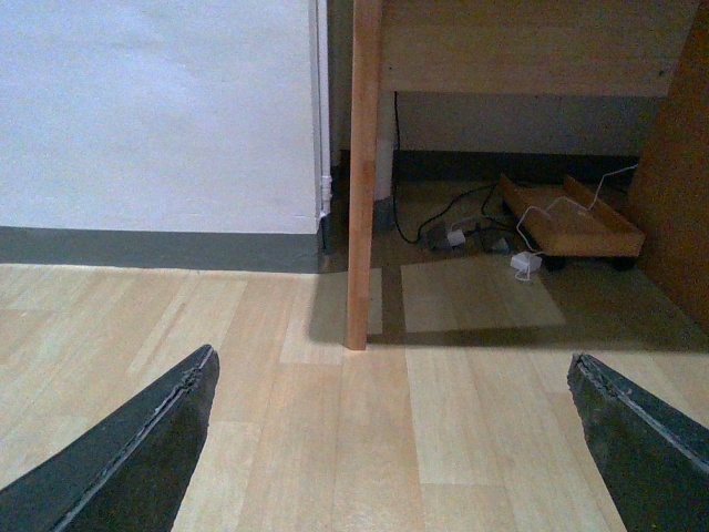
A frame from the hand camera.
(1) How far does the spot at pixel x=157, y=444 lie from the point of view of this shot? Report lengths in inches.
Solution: The camera is 2.9 inches from the spot at pixel x=157, y=444.
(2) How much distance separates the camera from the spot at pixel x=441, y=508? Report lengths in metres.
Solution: Close to 0.601 metres.
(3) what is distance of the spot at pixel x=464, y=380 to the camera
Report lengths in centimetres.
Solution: The depth is 81.7 centimetres.
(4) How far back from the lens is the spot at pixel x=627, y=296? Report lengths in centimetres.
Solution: Looks like 106.1 centimetres.
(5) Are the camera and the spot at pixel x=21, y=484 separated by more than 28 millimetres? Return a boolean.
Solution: True
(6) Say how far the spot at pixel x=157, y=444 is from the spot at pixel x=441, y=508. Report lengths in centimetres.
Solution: Roughly 62.2 centimetres in a straight line.
